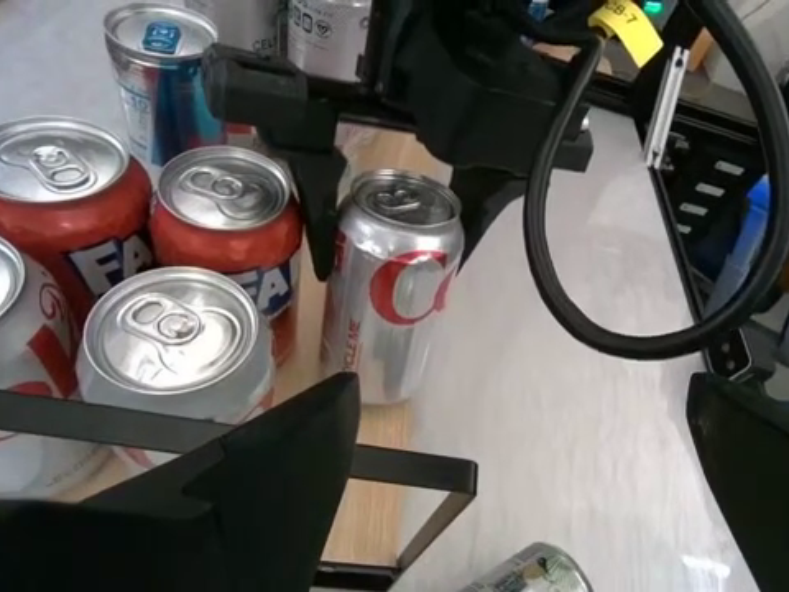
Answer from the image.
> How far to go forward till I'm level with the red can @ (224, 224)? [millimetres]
121
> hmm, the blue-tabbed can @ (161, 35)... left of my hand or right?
left
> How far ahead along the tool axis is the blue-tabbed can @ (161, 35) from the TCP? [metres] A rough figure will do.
0.20
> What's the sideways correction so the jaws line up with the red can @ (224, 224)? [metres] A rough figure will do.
0.11 left
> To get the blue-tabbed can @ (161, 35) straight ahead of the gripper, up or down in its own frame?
up
